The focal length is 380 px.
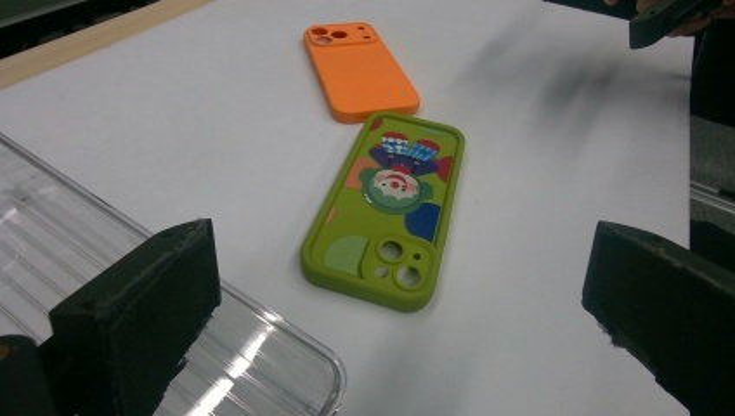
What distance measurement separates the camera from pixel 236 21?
40.1 cm

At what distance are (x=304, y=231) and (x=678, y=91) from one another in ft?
1.289

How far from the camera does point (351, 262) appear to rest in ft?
0.667

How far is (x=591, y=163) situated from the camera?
0.289 metres

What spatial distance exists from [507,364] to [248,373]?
125 mm

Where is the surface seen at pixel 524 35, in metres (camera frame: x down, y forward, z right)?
(-0.195, 0.421, 0.176)

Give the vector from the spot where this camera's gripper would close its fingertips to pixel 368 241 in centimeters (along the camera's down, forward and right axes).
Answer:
(1.1, 9.9, -0.9)

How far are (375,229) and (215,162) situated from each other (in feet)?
0.417

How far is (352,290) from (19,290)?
6.72 inches

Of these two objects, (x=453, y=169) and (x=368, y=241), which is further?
(x=453, y=169)

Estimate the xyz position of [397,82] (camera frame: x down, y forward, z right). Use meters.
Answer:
(-0.109, 0.324, 0.026)

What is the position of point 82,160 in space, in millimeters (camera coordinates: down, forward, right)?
(-33, 254, -195)

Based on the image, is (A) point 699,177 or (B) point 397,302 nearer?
(B) point 397,302

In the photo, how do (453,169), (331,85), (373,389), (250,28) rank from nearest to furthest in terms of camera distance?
(373,389) → (453,169) → (331,85) → (250,28)

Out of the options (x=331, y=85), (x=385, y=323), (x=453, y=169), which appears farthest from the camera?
(x=331, y=85)

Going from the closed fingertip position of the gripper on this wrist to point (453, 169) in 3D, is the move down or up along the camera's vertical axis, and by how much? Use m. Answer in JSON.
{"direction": "up", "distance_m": 0.034}

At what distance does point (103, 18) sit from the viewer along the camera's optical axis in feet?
5.861

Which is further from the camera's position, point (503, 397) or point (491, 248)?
point (491, 248)

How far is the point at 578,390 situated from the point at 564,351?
0.063ft

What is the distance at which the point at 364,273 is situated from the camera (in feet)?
0.649

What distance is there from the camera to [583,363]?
0.621 feet

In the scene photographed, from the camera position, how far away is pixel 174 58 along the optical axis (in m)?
0.346

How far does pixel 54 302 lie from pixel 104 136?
0.442 ft

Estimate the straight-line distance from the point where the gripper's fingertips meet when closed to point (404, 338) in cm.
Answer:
9.8

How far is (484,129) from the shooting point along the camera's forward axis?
1.009ft

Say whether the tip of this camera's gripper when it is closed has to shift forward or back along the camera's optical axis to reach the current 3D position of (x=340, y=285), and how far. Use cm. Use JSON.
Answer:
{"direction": "forward", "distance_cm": 8.6}

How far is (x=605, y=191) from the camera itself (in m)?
0.270
